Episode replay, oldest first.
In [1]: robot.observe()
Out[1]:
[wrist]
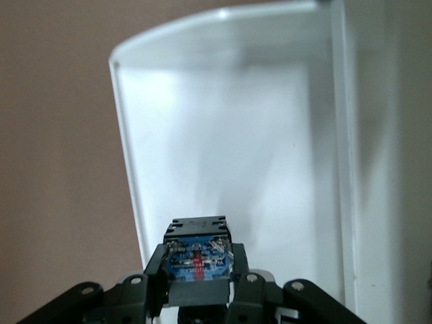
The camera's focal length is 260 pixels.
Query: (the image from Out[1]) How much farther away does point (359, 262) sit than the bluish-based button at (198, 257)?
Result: 4.1 inches
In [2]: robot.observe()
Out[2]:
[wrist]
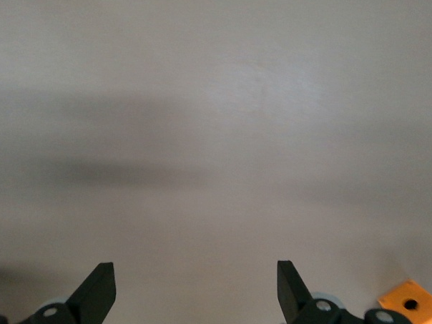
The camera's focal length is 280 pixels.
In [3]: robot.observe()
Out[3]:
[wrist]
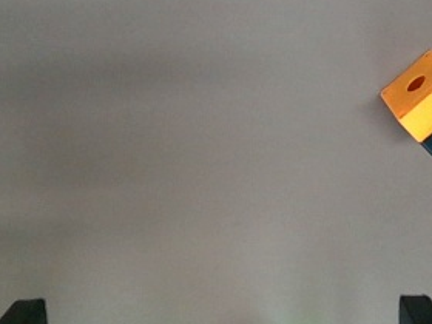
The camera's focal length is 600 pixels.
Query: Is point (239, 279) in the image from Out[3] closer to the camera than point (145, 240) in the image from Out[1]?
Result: nope
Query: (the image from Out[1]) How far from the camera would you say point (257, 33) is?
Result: 8.7 inches
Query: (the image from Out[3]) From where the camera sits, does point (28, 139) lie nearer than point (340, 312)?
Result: yep
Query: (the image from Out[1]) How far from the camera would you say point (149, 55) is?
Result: 9.5 inches
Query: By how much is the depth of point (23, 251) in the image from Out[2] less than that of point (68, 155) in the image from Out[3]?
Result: 9.9 inches
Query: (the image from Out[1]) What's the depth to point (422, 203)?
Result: 9.0 inches
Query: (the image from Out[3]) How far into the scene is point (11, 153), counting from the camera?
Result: 25.6 inches
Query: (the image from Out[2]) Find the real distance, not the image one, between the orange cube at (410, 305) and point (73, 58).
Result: 25.3 inches
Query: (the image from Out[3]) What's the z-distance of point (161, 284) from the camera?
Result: 28.8 inches
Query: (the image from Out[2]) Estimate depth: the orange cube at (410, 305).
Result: 18.2 inches
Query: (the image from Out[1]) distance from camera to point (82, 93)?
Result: 11.0 inches
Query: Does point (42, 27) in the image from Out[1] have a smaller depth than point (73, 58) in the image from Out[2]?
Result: yep
